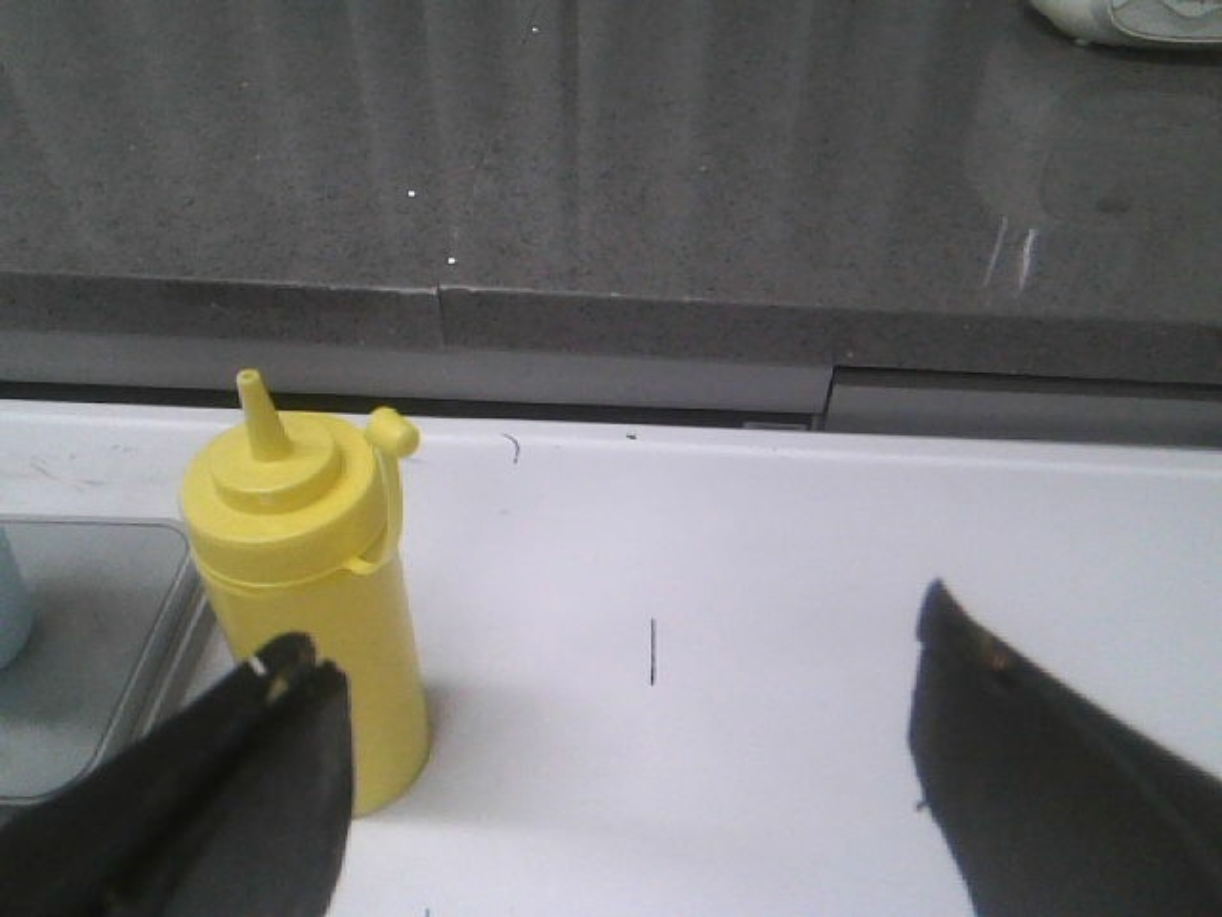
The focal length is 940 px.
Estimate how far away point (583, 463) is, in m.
0.54
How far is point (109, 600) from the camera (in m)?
0.41
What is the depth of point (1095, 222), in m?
0.57
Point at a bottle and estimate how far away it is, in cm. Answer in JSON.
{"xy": [294, 495], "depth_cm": 27.5}
